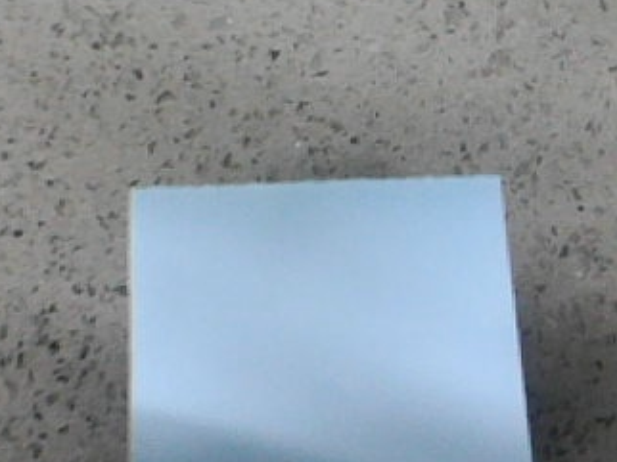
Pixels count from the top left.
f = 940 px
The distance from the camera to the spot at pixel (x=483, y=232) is 14.9 cm.
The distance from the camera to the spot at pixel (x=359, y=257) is 14.7 cm.
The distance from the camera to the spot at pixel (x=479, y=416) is 14.1 cm.
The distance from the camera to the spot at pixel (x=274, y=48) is 22.0 cm.
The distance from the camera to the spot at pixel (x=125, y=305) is 20.4 cm.
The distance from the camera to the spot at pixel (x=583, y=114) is 21.8 cm.
